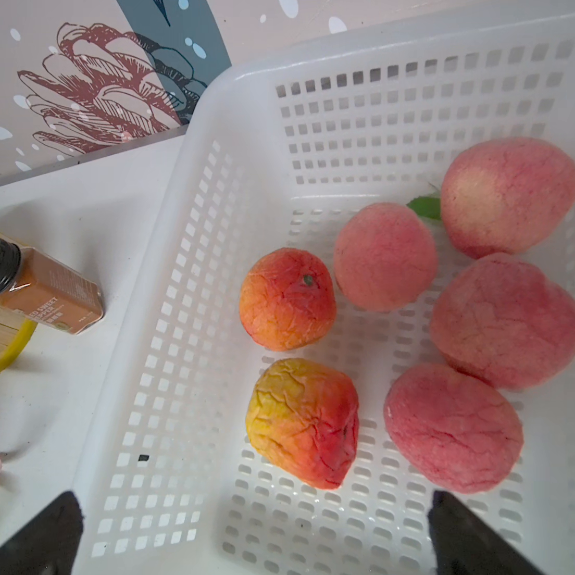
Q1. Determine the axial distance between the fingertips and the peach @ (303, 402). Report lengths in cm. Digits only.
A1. 8.6

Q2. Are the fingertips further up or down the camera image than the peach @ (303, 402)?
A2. down

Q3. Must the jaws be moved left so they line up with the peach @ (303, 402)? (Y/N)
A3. N

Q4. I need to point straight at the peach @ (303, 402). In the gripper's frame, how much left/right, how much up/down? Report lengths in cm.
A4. 2.7 right / 3.9 down

